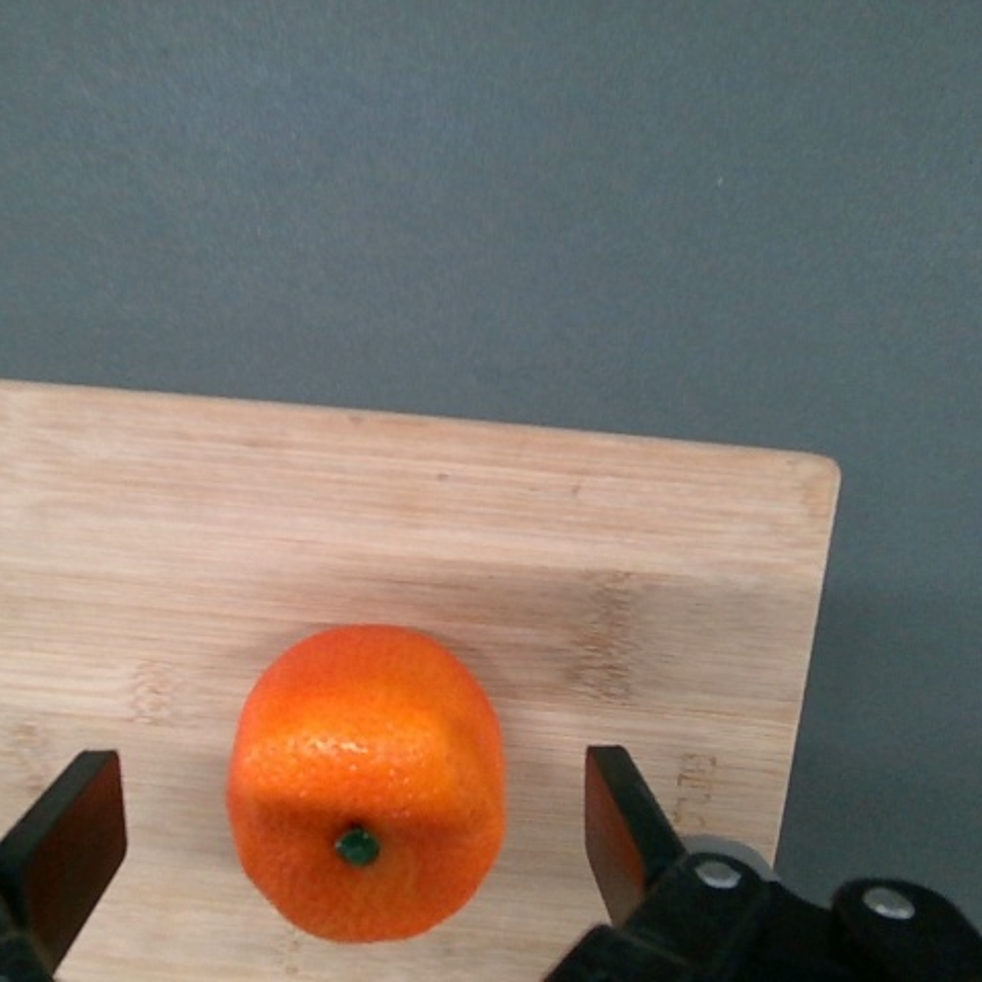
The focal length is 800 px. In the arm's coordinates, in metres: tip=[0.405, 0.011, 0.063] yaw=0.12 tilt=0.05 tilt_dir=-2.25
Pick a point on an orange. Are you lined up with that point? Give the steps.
Orange: at (367, 772)
Going straight down, the gripper lands at: (358, 796)
Error right in the image ≈ 0.002 m
Error up in the image ≈ 0.005 m
Image right, in the arm's axes = (cos(yaw), sin(yaw)) = (cos(0.12), sin(0.12)) = (0.993, 0.120)
Image up, in the arm's axes = (-sin(yaw), cos(yaw)) = (-0.120, 0.993)
Move = error right × image right + error up × image up = 0.002 × (0.993, 0.120) + 0.005 × (-0.120, 0.993) = (0.001, 0.005) m
Target = tip + move = (0.405, 0.011) + (0.001, 0.005) = (0.406, 0.016) m
Length of the move = √(0.001² + 0.005²) = 0.005 m
Lined up (within 0.02 m)? 0.005 < 0.02, so yes
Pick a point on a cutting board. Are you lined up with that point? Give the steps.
Cutting board: at (7, 577)
Going straight down, the gripper lands at: (358, 796)
Error right in the image ≈ -0.102 m
Error up in the image ≈ 0.036 m
Image right, in the arm's axes = (cos(yaw), sin(yaw)) = (cos(0.12), sin(0.12)) = (0.993, 0.120)
Image up, in the arm's axes = (-sin(yaw), cos(yaw)) = (-0.120, 0.993)
Move = error right × image right + error up × image up = -0.102 × (0.993, 0.120) + 0.036 × (-0.120, 0.993) = (-0.106, 0.024) m
Target = tip + move = (0.405, 0.011) + (-0.106, 0.024) = (0.299, 0.035) m
Length of the move = √((-0.106)² + 0.024²) = 0.109 m
Lined up (within 0.02 m)? 0.109 ≥ 0.02, so no
